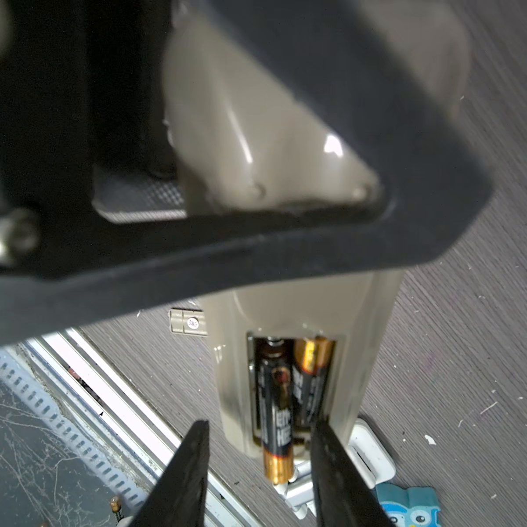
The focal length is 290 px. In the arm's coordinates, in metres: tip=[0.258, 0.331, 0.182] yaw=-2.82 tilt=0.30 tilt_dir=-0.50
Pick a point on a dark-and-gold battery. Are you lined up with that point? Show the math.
Dark-and-gold battery: at (276, 401)
Going straight down, the gripper lands at: (258, 435)
Offset right in the image: about 0.006 m
Offset up in the image: about 0.015 m
Image right, in the arm's axes = (cos(yaw), sin(yaw)) = (cos(-2.82), sin(-2.82)) = (-0.949, -0.316)
Image up, in the arm's axes = (-sin(yaw), cos(yaw)) = (0.316, -0.949)
Move = offset right * image right + offset up * image up = 0.006 * (-0.949, -0.316) + 0.015 * (0.316, -0.949) = (-0.001, -0.016) m
Target = tip + move = (0.258, 0.331) + (-0.001, -0.016) = (0.257, 0.315) m
Length of the move = sqrt((-0.001)^2 + (-0.016)^2) = 0.016 m
Lined up (within 0.02 m)? 0.016 < 0.02, so yes
